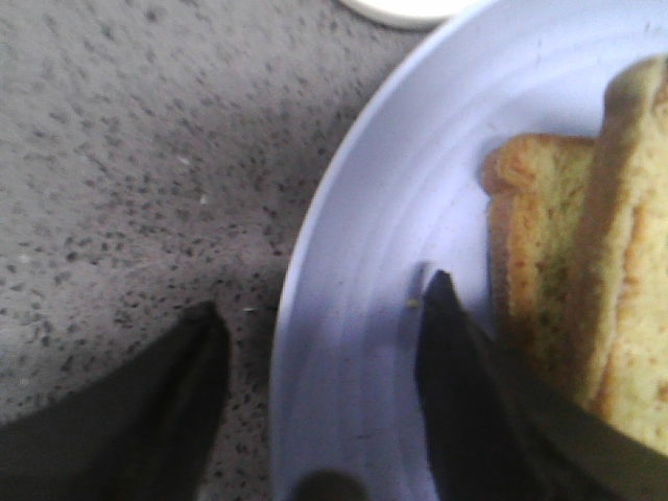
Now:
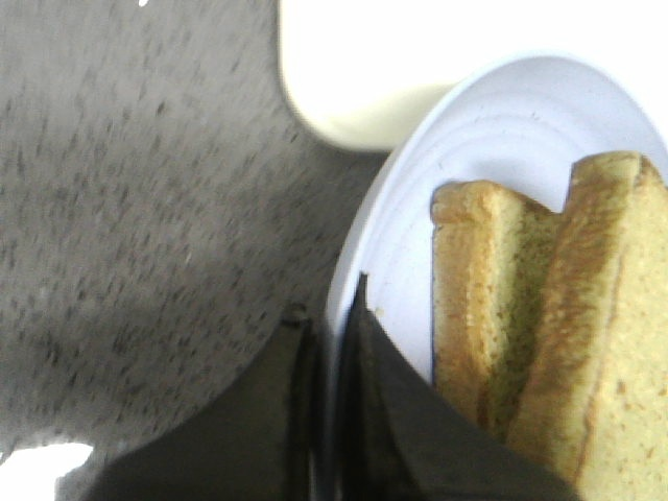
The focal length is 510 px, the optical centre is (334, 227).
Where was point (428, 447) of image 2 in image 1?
on the gripper
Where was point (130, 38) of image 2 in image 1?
out of view
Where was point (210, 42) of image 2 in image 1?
out of view
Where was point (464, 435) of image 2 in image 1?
on the gripper
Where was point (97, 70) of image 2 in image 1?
out of view
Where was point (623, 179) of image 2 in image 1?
moved
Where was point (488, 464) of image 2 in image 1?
on the gripper
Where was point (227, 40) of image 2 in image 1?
out of view
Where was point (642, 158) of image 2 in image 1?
moved
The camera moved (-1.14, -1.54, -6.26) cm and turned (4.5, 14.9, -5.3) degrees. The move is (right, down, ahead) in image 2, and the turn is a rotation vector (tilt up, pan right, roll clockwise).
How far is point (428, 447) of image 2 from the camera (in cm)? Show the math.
Same point in image 1: it moves with the camera, so can't triangulate
Depth ≈ 6.6 cm
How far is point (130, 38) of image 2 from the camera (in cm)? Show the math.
Same point in image 1: out of view, so can't triangulate
Depth ≈ 19.7 cm
